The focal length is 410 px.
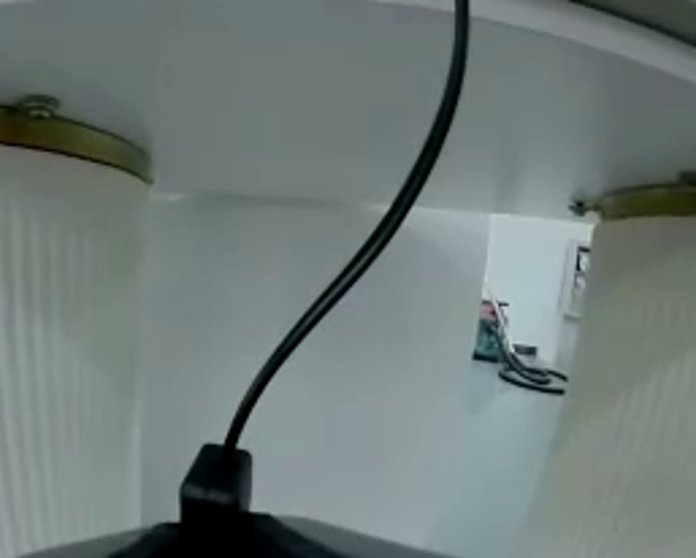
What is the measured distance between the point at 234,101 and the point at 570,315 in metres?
3.826

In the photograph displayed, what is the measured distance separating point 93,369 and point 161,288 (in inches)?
15.39

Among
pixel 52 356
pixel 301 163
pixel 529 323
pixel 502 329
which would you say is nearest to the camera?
pixel 52 356

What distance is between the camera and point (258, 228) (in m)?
0.622

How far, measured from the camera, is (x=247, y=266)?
24.59 inches

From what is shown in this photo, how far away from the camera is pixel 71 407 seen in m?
0.224

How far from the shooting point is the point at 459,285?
26.06 inches

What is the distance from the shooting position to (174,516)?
638mm

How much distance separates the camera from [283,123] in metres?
0.252

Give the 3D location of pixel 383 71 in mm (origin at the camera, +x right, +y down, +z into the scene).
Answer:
(18, -88, 174)

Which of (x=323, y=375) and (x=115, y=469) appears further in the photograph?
(x=323, y=375)

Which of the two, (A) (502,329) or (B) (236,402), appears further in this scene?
(A) (502,329)

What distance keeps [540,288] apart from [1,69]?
390.9cm

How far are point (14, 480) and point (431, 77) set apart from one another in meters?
0.323

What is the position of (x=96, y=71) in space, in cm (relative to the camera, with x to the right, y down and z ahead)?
(-10.6, -9.9, 15.4)

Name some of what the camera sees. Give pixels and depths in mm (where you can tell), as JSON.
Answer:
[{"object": "switch", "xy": [215, 497], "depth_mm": 89}, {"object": "cord", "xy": [431, 153]}]

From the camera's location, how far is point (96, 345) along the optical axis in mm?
246

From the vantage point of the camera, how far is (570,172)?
1.031 feet
